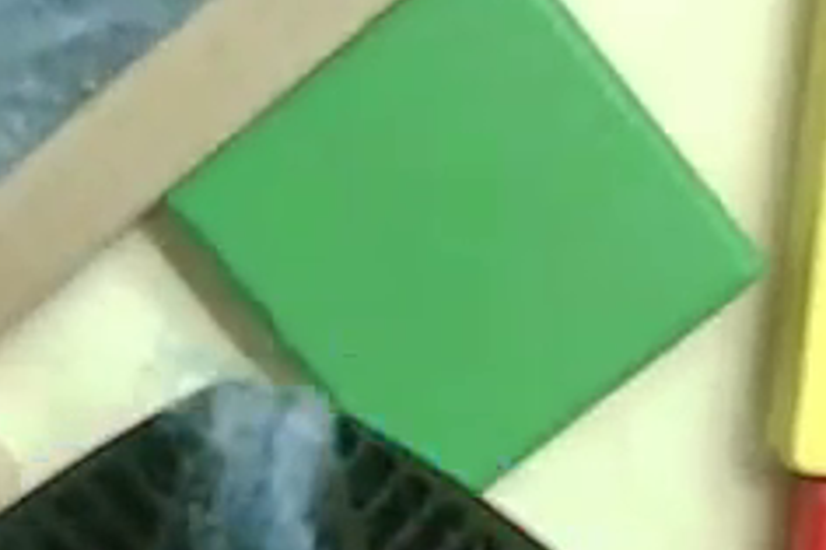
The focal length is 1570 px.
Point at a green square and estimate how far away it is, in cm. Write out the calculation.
Location: (474, 236)
Endpoints: (330, 60), (599, 396)
Size in the image = sqrt((599 - 330)^2 + (396 - 60)^2) = 430 px
Physical size: about 3.5 cm
Depth = focal length * physical size / size in the image = 1570 * 3.5 / 430 = 12.8 cm
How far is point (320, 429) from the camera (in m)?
0.117
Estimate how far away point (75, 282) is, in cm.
13.7
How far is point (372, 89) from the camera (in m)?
0.127
